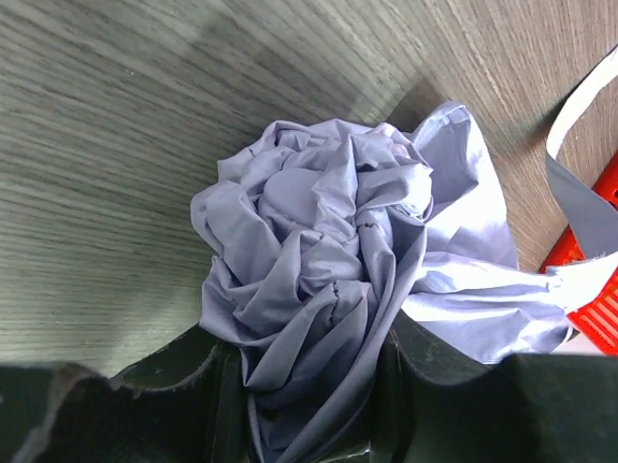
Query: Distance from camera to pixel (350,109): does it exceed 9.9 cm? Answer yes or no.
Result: yes
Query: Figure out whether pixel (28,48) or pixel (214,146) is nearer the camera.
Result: pixel (28,48)
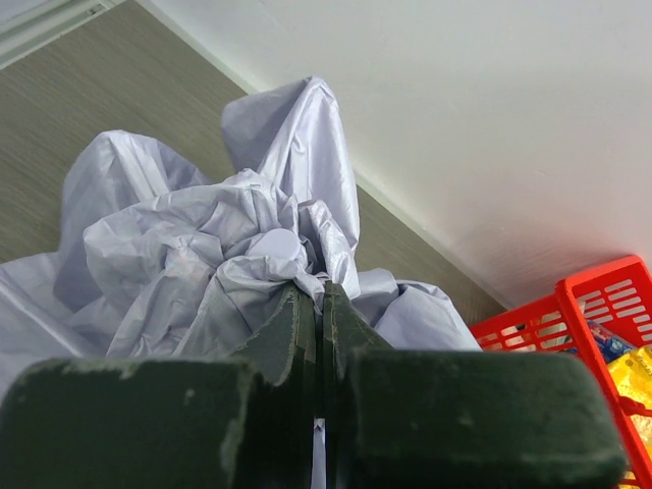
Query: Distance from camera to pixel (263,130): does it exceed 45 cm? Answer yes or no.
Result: no
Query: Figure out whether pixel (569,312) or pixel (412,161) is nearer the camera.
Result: pixel (569,312)
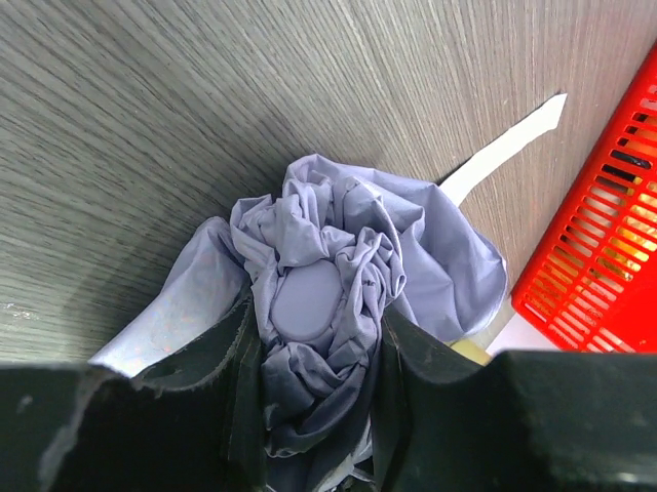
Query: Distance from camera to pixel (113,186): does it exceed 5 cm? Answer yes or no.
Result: yes
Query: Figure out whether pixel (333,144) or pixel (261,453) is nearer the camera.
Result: pixel (261,453)
